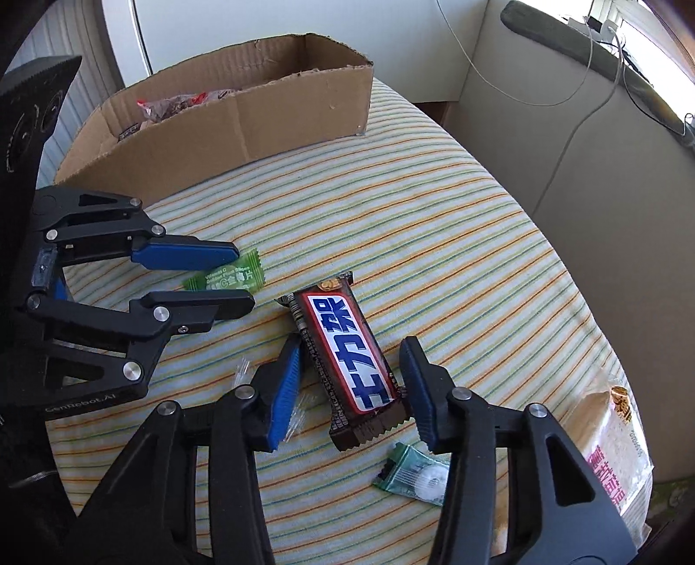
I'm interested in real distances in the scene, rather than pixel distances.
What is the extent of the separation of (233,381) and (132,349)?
54 millimetres

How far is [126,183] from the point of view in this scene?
0.125 metres

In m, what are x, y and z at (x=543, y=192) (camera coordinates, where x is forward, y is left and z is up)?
(0.411, -0.385, 0.163)

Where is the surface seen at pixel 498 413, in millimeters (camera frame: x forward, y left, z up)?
(68, -48, -45)

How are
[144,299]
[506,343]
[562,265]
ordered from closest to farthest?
[144,299], [506,343], [562,265]

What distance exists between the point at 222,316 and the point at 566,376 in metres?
0.199

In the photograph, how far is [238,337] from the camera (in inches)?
4.85

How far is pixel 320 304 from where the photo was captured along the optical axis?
11.4cm

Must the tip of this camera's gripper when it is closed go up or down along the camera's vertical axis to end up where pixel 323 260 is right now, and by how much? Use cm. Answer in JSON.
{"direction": "up", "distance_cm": 4.4}

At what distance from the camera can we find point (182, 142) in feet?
0.423

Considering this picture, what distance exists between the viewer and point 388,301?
0.136 meters

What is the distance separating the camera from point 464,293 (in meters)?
0.140

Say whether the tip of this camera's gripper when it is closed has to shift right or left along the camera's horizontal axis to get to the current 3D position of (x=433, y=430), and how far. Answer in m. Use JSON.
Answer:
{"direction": "right", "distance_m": 0.023}

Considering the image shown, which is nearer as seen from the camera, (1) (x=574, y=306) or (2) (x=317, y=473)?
(2) (x=317, y=473)

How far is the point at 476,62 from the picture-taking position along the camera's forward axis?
40.3 cm

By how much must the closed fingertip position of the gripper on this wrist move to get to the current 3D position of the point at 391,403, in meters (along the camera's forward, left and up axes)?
(-0.034, -0.016, -0.014)

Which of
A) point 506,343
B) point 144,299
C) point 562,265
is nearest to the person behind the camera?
point 144,299

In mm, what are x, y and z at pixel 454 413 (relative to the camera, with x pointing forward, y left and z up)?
(70, -32, -43)

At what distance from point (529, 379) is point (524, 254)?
84 millimetres

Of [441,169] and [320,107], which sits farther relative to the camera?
[441,169]

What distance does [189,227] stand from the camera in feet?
0.496

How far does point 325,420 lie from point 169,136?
179mm

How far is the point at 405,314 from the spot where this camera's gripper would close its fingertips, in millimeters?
32

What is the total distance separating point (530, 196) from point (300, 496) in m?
0.591

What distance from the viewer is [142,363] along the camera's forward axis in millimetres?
69

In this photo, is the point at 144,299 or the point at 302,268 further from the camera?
the point at 302,268
